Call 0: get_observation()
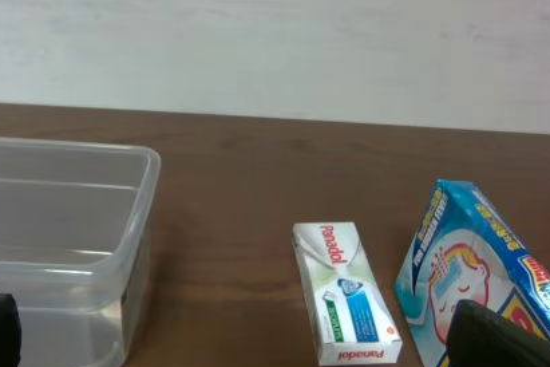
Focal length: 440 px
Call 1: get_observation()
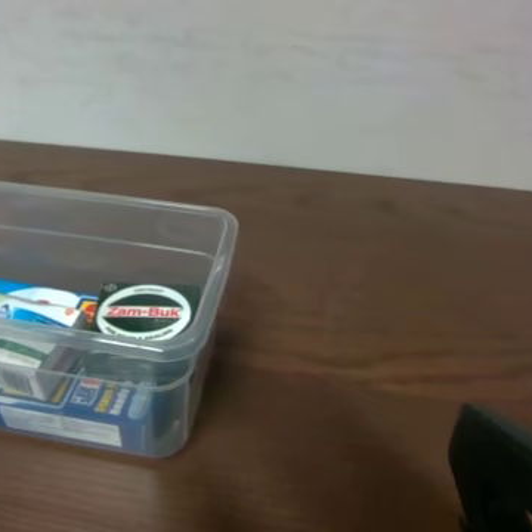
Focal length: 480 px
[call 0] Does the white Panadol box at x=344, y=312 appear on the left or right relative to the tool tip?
right
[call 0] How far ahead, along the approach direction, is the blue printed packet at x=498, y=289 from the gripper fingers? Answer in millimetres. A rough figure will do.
110
